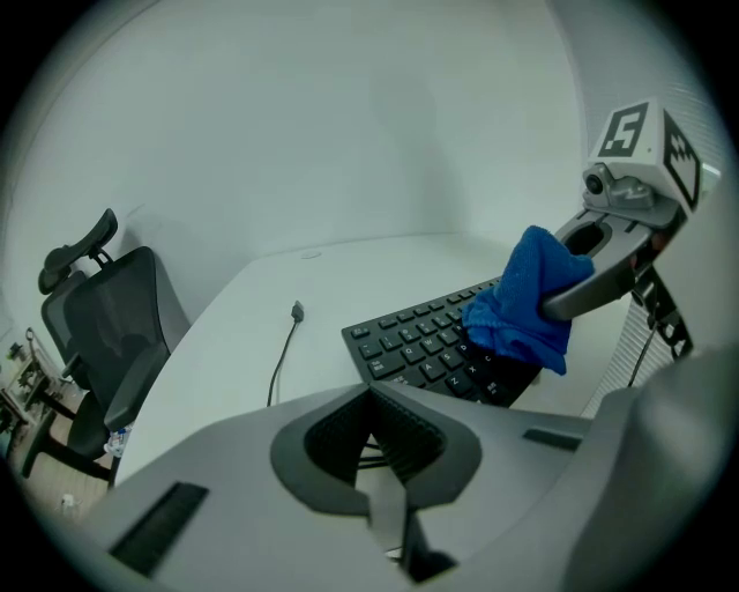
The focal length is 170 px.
> Which has more distance from the camera: the surface at (216,382) or the surface at (424,179)?
(A) the surface at (216,382)
(B) the surface at (424,179)
B
> Depth check: is the surface at (226,369) in front of the surface at (319,208) from the camera's point of view?
(A) Yes
(B) No
A
> What's the distance from my viewpoint to the surface at (338,223)?
(A) 140mm
(B) 215mm
(C) 509mm
(D) 331mm
C
> Can you tell how far the surface at (365,260) is from the camera?
(A) 231mm
(B) 642mm
(C) 385mm
C
